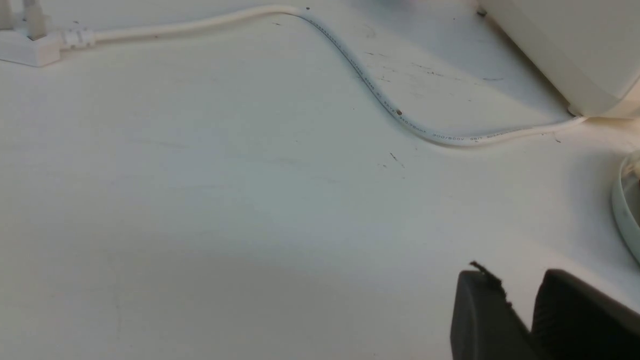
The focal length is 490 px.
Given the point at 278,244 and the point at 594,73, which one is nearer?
the point at 278,244

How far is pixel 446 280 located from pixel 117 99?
7.49 inches

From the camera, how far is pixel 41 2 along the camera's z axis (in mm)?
290

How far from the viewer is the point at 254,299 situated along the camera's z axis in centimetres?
20.0

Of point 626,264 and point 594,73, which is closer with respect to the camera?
point 626,264

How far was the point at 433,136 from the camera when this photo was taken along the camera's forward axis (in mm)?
319

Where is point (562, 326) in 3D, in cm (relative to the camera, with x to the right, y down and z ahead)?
(5.0, 3.0, 10.0)

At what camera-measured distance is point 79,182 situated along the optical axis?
21.3 cm

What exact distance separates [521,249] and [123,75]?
24.0cm

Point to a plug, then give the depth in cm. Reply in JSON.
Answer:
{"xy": [18, 35], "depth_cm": 25.3}

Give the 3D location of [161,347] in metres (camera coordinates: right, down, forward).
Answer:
(-0.057, 0.060, 0.175)

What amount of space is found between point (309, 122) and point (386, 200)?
6.7cm

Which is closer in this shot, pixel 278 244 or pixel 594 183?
pixel 278 244

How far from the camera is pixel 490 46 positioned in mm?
446

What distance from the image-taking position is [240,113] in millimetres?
276

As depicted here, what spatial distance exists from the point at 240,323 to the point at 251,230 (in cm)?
4.6

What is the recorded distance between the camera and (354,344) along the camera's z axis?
0.20 meters

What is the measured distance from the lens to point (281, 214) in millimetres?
235
